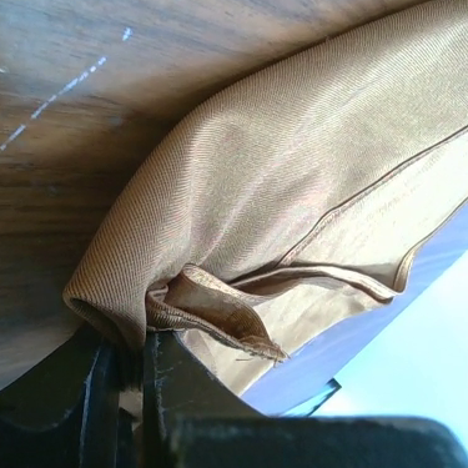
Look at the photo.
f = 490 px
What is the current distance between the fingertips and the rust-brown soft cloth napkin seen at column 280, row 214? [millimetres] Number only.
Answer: 65
